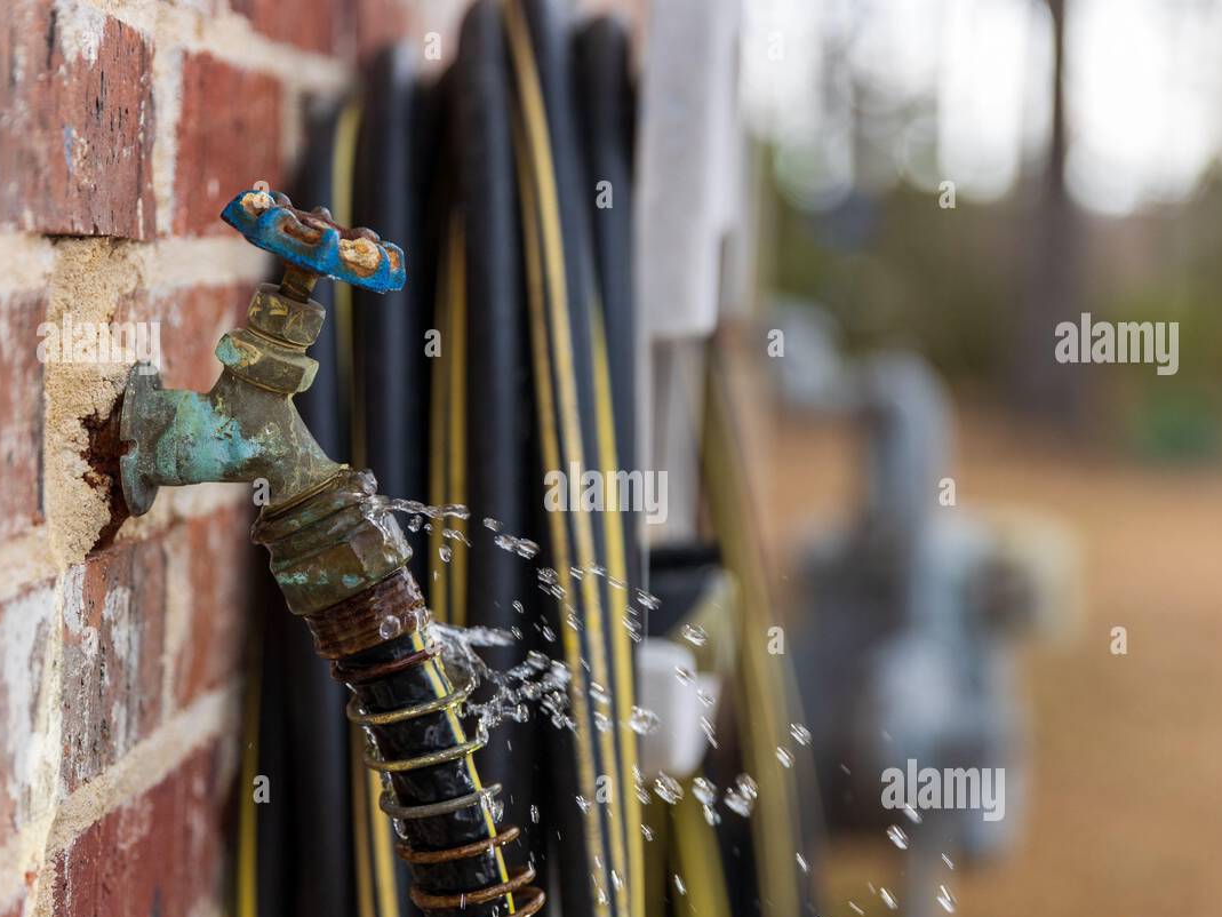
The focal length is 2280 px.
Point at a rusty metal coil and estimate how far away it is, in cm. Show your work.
Location: (426, 757)
Endpoints: (364, 765), (486, 743)
Apparent span = √((486 - 364)² + (765 - 743)²) = 124 px
Real span ≈ 3.0 cm
Distance = focal length · real span / apparent span = 2280 · 3.0 / 124 = 55.2 cm
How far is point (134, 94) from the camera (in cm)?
54.8
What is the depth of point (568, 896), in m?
0.65
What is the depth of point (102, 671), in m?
0.55
